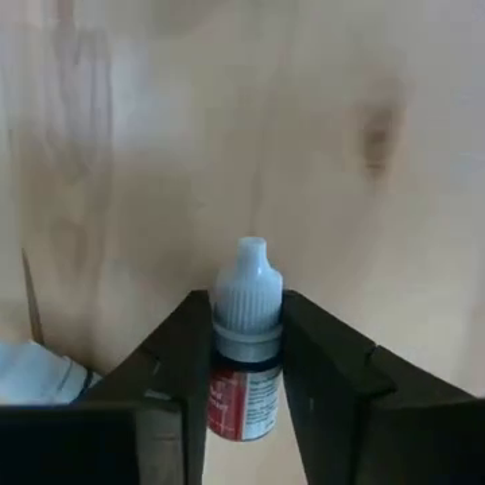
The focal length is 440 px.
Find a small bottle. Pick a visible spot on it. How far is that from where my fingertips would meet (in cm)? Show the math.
Where the fingertips would meet: pixel (253, 316), depth: about 10.9 cm
Small bottle: pixel (247, 294), depth: about 9.3 cm
Ahead = object depth - fingertip depth = 9.3 - 10.9 = -1.6 cm
Right of the fingertips: about -0.3 cm
Down from the fingertips: about -0.7 cm
Total distance = sqrt(ahead^2 + right^2 + down^2) = sqrt((-1.6)^2 + (-0.3)^2 + (-0.7)^2) = 1.8 cm
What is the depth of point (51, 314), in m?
0.115
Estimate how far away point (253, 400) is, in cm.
9.7
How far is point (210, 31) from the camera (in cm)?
9.2
